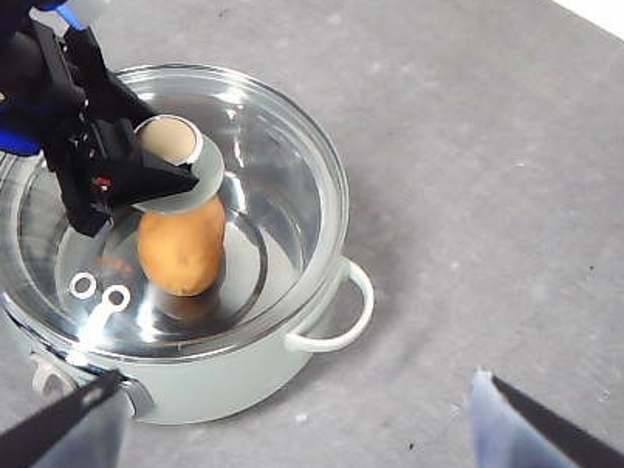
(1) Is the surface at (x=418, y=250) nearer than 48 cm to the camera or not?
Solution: no
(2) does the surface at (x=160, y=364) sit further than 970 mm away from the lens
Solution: no
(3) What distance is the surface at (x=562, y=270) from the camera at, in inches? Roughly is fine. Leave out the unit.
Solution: 25
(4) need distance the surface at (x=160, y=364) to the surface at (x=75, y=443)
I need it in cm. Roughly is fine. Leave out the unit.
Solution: 32
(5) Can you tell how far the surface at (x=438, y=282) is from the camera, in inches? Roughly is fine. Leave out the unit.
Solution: 24
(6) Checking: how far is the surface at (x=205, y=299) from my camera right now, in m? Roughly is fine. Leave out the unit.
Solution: 0.53
